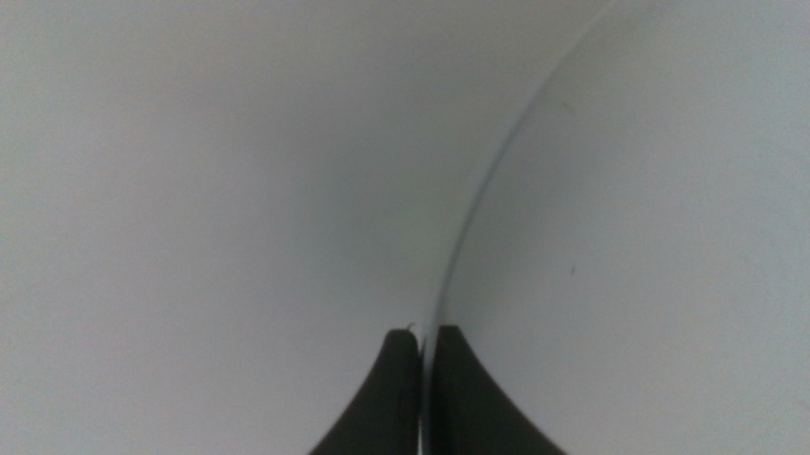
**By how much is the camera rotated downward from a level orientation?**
78 deg

